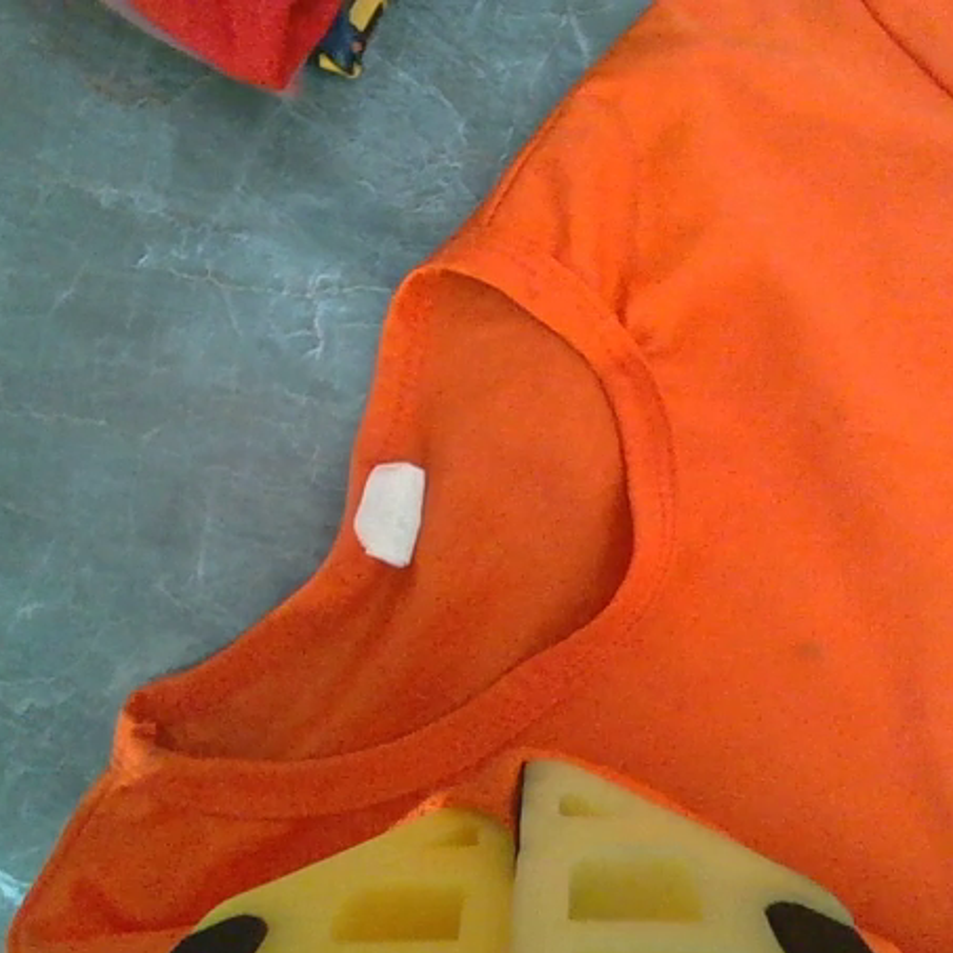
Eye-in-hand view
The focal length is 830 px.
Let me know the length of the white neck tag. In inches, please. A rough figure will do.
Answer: 1
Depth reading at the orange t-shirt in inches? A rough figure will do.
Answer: 9
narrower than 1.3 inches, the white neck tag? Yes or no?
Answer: Yes
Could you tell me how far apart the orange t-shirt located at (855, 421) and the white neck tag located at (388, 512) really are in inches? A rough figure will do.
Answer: 5
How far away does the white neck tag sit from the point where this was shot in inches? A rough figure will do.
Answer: 8
